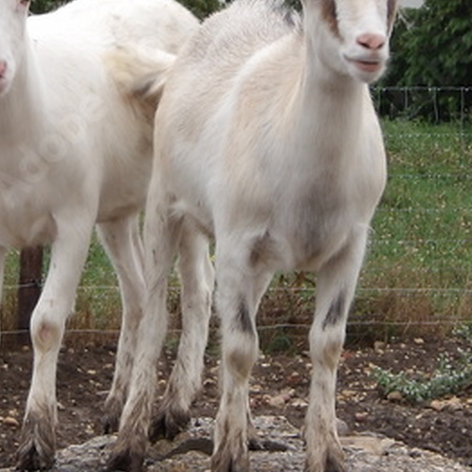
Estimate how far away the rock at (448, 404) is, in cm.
802.3
